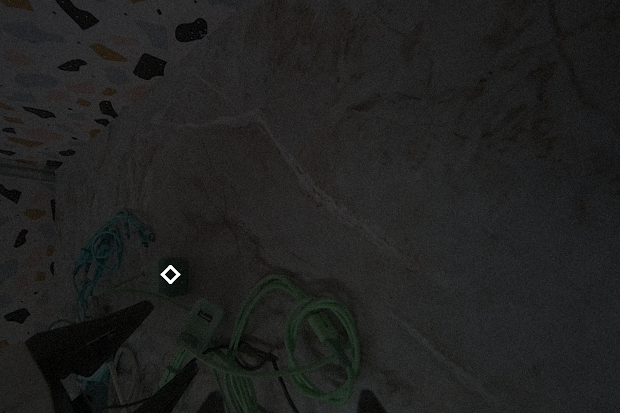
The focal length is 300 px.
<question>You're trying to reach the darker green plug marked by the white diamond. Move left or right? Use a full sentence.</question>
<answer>Compared with the jaws, the darker green plug marked by the white diamond is off to the left.</answer>
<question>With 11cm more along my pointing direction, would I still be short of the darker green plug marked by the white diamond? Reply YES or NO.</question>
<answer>YES.</answer>
